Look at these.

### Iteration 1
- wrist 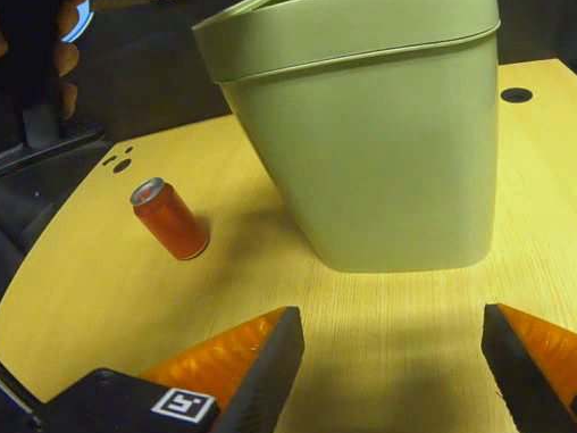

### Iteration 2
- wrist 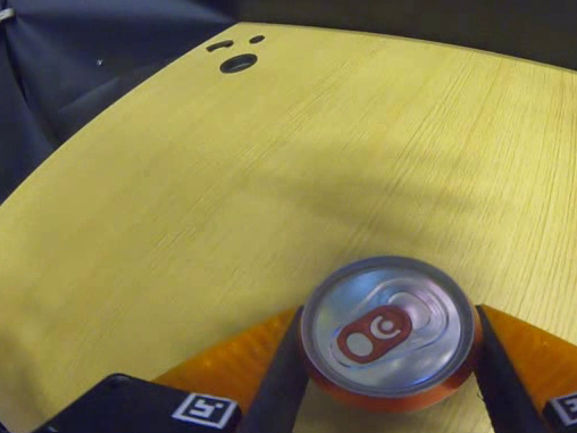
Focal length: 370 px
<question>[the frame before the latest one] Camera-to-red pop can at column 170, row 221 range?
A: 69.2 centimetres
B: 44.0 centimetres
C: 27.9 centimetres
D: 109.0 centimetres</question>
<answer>B</answer>
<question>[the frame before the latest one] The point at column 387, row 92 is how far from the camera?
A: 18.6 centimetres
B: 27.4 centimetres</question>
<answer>A</answer>
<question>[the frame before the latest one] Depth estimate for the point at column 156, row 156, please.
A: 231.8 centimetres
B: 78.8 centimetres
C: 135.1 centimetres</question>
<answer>B</answer>
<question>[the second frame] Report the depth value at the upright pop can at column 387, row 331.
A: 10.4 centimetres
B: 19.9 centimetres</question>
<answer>A</answer>
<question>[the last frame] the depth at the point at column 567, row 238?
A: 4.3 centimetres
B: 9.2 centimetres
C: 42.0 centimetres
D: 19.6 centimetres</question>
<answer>D</answer>
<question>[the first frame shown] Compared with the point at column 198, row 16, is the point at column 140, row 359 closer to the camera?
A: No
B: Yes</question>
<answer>B</answer>
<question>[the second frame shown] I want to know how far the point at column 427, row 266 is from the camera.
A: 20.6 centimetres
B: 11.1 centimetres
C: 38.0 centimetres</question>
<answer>B</answer>
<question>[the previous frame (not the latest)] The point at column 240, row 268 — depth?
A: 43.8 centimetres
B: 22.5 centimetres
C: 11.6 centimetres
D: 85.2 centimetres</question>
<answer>A</answer>
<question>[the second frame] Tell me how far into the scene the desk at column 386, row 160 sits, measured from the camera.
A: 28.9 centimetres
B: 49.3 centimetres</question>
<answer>A</answer>
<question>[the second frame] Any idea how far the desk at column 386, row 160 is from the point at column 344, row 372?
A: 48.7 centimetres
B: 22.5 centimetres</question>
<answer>B</answer>
